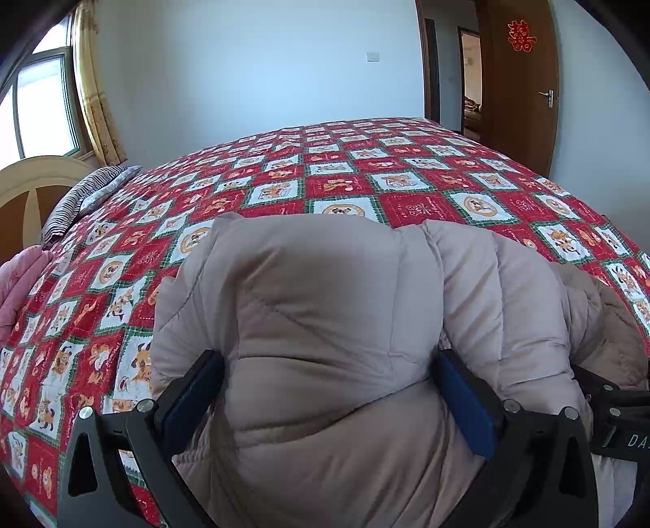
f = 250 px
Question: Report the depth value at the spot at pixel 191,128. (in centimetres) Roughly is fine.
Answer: 154 cm

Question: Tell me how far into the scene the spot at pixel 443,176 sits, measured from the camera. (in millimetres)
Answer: 373 mm

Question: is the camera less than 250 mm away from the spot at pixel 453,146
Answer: nope

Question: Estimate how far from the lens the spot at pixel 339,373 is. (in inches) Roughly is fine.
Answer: 4 in

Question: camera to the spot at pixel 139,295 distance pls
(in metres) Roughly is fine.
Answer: 0.24 m

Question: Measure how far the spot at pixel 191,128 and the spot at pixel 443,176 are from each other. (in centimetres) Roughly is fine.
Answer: 204 cm

